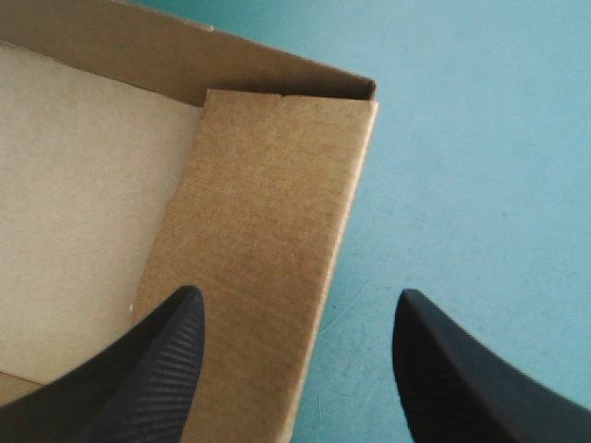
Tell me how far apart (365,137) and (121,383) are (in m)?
0.122

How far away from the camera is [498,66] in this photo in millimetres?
290

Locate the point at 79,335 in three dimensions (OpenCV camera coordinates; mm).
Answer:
(-121, 76, 259)

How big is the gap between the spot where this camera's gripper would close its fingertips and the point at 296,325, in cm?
4.5

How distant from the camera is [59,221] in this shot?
265 mm

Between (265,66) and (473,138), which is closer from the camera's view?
(265,66)

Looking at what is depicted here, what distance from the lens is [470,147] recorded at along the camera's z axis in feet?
0.927

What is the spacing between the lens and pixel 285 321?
16.9cm

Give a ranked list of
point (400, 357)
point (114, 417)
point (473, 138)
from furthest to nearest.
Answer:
point (473, 138) > point (400, 357) > point (114, 417)

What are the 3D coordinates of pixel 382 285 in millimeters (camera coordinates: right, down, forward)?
(52, 51, 271)

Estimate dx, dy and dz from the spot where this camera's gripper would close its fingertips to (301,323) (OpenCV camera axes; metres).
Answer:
(0.001, 0.012, 0.042)

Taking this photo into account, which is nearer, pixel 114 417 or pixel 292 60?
pixel 114 417

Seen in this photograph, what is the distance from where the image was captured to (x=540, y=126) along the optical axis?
0.285 metres

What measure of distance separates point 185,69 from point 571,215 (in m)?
0.239

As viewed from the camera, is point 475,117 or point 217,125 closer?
point 217,125

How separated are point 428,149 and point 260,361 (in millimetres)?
172

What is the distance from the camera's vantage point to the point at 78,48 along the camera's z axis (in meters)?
0.245

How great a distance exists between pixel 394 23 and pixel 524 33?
8.3cm

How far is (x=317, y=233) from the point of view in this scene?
17.2cm

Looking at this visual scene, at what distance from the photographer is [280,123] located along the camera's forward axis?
0.203 meters

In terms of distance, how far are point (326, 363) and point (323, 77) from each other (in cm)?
16.5

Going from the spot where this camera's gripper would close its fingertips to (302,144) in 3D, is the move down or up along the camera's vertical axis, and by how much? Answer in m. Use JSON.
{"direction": "up", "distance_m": 0.055}

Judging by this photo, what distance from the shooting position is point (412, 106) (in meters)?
0.285

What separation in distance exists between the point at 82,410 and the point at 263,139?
0.154m

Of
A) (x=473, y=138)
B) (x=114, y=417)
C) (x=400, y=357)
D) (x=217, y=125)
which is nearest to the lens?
(x=114, y=417)

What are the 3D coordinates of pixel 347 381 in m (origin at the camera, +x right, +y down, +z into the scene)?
(0.031, 0.105, 0.264)

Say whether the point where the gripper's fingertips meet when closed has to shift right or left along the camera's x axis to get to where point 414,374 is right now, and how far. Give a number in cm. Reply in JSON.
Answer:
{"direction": "right", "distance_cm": 2.6}
